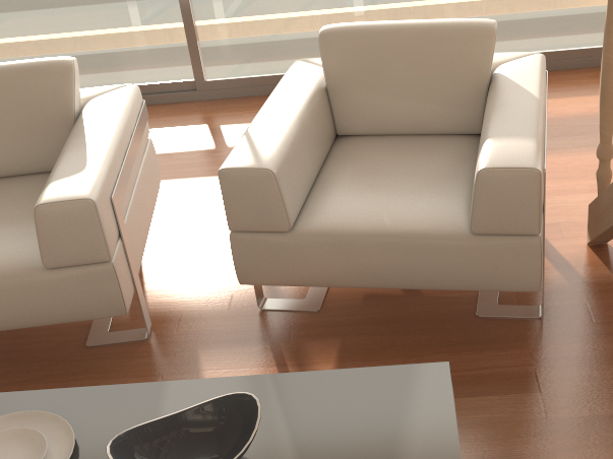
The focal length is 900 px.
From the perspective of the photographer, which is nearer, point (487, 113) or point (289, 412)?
point (289, 412)

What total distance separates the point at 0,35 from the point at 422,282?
9.51ft

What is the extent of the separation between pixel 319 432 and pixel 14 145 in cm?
162

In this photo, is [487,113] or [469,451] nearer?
[469,451]

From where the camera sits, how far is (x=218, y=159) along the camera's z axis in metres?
3.95

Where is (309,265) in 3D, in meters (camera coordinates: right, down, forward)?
(0.01, 0.10, 2.59)

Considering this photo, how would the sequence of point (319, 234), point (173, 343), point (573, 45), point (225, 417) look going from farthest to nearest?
point (573, 45), point (173, 343), point (319, 234), point (225, 417)

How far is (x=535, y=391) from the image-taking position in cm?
240

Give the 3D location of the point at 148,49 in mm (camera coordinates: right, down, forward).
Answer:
(-768, -883, 4498)

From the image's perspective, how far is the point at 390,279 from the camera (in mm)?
2553

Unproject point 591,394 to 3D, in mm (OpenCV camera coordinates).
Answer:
(761, 442, 2359)

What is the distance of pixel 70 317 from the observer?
2.62 meters

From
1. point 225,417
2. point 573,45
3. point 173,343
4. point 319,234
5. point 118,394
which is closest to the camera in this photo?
point 225,417

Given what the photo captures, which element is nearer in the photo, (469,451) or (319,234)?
(469,451)

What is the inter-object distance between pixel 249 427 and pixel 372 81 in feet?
4.66

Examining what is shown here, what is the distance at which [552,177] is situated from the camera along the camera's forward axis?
11.3ft

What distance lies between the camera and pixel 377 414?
1.96 meters

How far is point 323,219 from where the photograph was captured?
8.44ft

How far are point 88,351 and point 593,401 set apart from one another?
1.51 m

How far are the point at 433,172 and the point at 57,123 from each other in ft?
4.06

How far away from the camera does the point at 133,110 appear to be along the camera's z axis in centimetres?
306

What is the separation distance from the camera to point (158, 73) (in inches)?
180

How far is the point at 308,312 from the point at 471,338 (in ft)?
1.75
